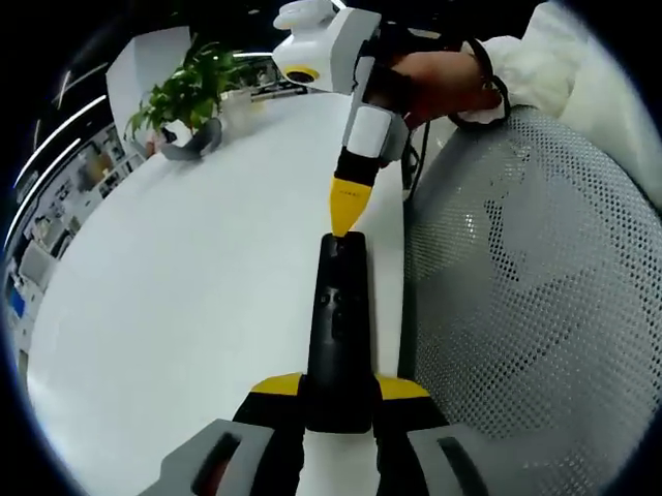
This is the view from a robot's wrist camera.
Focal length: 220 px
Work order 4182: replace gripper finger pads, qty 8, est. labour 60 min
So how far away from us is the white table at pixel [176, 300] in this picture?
0.169 metres
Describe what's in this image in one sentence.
A fisheye wrist view shows yellow-tipped gripper fingers around a long black object on a white table, with another yellow-tipped gripper touching its far end, a mesh surface on the right and a potted plant in the background.
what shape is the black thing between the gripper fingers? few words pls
Long, narrow bar
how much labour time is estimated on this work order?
The estimated labour is 60 min.
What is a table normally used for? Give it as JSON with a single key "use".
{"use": "holding items or working on"}
